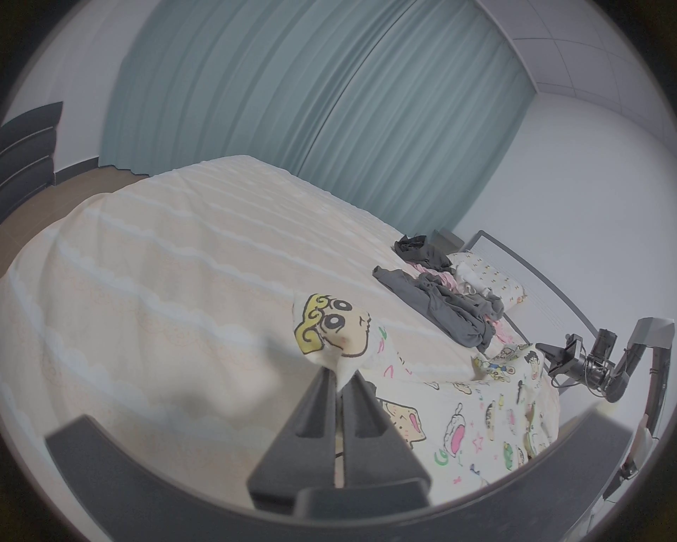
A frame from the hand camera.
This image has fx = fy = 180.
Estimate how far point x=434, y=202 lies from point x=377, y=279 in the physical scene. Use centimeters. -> 159.5 centimetres
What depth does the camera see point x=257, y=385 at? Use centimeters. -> 11.2 centimetres
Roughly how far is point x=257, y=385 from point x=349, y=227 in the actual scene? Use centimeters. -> 51.6 centimetres
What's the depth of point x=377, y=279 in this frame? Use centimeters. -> 37.3 centimetres
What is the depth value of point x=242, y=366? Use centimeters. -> 11.7 centimetres
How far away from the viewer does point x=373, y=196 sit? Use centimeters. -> 139.5 centimetres
